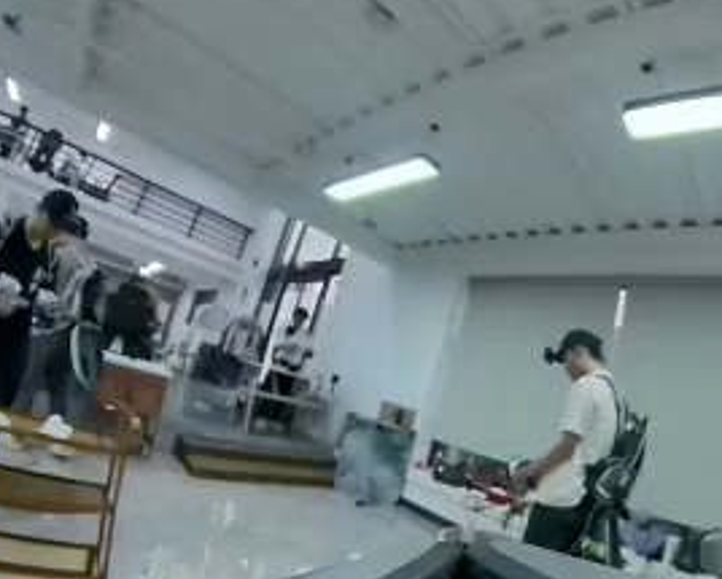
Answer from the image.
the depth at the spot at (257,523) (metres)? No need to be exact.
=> 2.58
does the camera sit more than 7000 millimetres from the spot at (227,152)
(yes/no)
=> no
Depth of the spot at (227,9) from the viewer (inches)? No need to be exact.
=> 87
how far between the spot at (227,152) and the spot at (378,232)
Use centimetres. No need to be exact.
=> 192
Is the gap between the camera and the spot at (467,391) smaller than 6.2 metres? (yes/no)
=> yes
